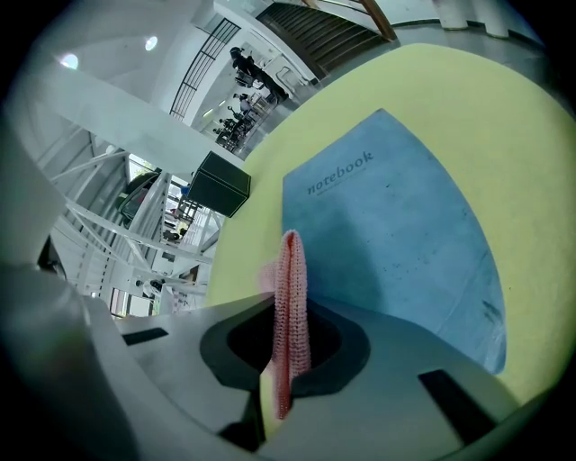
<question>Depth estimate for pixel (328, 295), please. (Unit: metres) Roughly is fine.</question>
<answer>0.09 metres</answer>
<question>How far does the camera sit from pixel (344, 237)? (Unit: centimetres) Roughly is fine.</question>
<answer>9 centimetres</answer>
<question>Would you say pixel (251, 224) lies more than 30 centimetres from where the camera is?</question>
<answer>no</answer>
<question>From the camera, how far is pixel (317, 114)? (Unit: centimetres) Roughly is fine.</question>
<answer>21 centimetres</answer>
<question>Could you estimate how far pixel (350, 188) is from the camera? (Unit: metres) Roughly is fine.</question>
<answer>0.10 metres</answer>
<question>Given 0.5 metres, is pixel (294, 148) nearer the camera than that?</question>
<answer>yes</answer>
